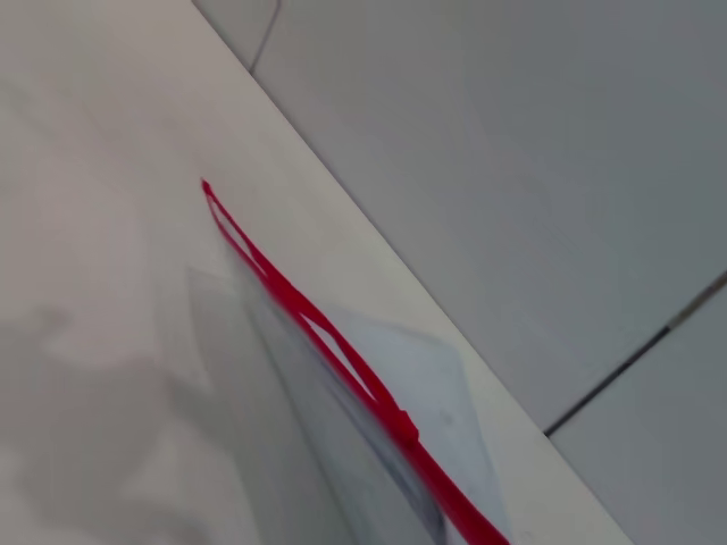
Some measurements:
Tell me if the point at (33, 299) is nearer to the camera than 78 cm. Yes.
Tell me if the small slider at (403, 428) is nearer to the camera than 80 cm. Yes.
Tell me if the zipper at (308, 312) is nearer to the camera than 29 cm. No.
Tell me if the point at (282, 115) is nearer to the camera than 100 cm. Yes.
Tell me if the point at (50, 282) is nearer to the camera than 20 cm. No.
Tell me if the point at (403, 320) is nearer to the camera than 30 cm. No.
